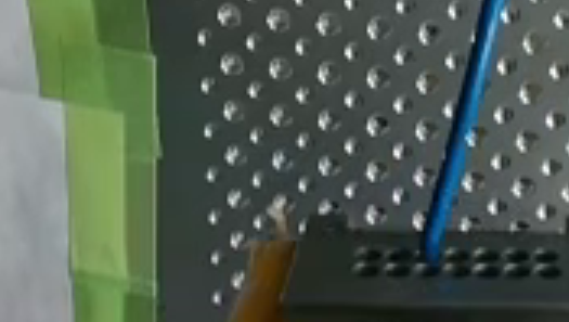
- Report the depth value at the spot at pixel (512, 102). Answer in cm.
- 36.8 cm.
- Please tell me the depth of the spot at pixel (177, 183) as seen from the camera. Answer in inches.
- 16.9 in.
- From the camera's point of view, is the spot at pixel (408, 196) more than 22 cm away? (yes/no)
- Yes.
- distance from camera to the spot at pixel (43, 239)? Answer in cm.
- 46.4 cm.
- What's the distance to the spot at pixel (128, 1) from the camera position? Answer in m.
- 0.400 m.
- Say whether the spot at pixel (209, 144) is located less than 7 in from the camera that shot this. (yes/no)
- No.
